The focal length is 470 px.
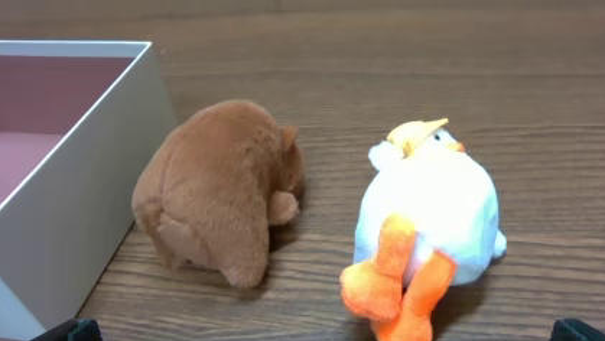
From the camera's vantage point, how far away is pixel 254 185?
0.882 feet

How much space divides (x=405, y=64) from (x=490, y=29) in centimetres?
12.7

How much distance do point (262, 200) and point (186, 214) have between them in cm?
4.4

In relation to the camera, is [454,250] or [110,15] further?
[110,15]

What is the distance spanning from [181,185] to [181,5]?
437mm

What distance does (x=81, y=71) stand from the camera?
369 mm

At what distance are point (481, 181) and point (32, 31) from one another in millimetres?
627

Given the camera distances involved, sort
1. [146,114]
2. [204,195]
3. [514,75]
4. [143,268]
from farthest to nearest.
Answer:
[514,75] → [146,114] → [143,268] → [204,195]

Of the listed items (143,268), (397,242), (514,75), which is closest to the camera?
(397,242)

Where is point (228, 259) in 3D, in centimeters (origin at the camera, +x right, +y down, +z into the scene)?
(-4.1, 5.0, 26.2)

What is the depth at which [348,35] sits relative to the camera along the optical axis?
54.1 centimetres

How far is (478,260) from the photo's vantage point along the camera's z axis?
239 mm

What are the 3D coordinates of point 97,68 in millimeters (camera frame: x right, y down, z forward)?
(-156, -78, 363)

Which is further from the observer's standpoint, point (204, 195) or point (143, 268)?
point (143, 268)

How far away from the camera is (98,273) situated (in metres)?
0.300

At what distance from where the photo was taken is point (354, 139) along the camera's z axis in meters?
0.389

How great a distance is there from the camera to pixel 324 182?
1.154 feet

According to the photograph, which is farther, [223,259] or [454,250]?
[223,259]

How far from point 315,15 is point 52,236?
43.5 cm

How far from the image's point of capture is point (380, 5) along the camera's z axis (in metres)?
0.584

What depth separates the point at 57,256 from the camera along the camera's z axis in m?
0.262

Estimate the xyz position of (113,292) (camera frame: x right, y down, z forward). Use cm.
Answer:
(-11.7, 7.6, 29.3)
